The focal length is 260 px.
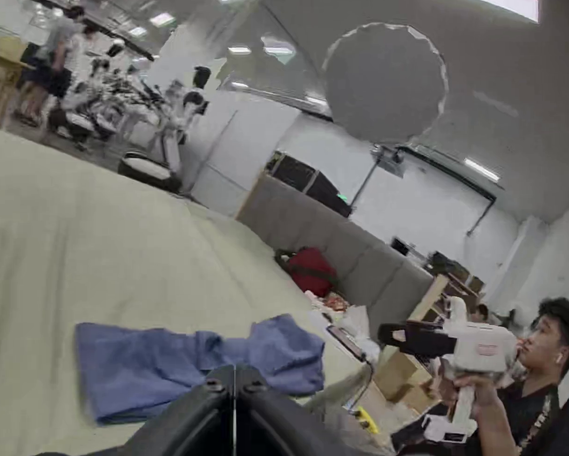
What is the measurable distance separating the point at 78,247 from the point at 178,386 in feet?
0.811

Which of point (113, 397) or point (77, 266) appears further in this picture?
point (77, 266)

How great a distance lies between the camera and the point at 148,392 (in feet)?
0.605

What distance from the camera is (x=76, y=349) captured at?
0.175 meters

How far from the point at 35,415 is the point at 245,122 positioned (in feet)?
12.113

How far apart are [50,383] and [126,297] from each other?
0.530ft

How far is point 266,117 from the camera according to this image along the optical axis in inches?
126.89

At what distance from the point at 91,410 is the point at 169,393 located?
0.076m

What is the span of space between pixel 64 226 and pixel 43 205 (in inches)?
2.66

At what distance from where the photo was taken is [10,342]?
12.8cm

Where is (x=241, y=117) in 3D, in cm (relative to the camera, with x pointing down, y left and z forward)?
(-153.8, 54.3, 345.8)

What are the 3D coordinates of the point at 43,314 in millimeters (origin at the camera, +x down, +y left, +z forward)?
(83, 236, 176)

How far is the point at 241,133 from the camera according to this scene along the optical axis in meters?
3.449

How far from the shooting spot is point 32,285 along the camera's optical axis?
0.626 ft

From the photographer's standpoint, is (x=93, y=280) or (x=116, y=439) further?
(x=93, y=280)

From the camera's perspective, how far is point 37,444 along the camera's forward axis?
0.270ft

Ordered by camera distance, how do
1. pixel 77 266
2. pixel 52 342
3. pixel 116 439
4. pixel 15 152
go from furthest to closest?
pixel 15 152, pixel 77 266, pixel 52 342, pixel 116 439

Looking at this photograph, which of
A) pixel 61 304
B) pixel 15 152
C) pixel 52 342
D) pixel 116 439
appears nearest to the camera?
pixel 116 439

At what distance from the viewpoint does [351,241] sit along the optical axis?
1135 millimetres

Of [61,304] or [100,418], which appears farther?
[61,304]

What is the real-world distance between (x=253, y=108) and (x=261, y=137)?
0.498 m

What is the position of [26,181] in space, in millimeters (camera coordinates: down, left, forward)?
(-101, 465, 322)

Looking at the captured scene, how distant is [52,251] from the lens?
0.248 m
